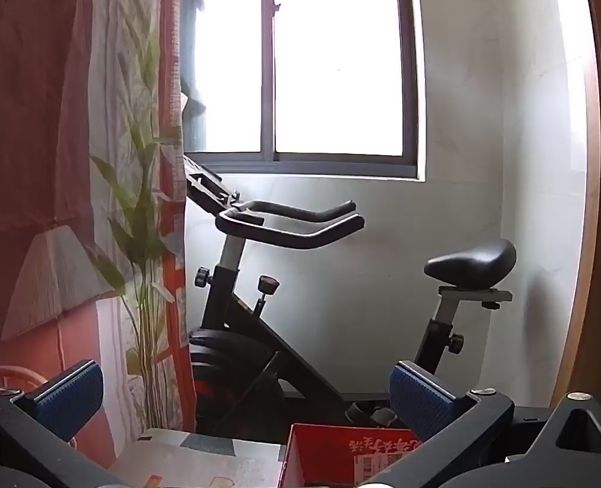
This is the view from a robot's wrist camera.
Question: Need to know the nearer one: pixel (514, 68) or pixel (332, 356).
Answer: Pixel (514, 68).

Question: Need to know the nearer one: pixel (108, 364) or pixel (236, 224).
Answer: Pixel (108, 364).

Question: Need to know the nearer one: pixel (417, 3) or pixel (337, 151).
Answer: Pixel (417, 3).

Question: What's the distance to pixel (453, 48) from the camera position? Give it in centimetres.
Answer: 123 centimeters.

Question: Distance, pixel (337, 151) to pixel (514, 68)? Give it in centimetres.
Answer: 65 centimeters.

